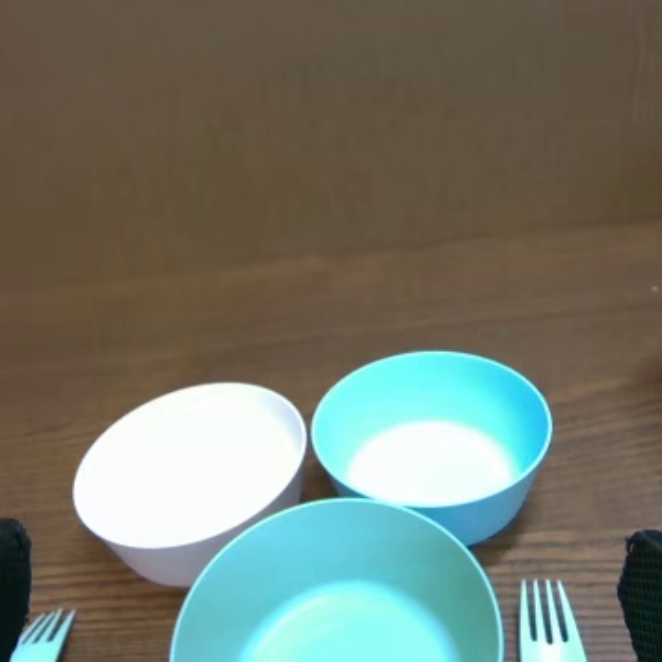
**If the gripper was sweeping leftward in the camera view to line up with the fork at (549, 640) and stopped now, which describes its error, stopped short or overshot?**
overshot

**Which way should the camera pan to bring the fork at (549, 640) to the centre of the view, left or right?**
right

**Is the teal cup at (434, 419) in the direction the gripper goes when it moves right in the camera image?**
yes

**Fill the blank with left or right so the sentence is correct for the camera view: 'The gripper is not to the ___ of the teal cup at (434, 419).'**
right

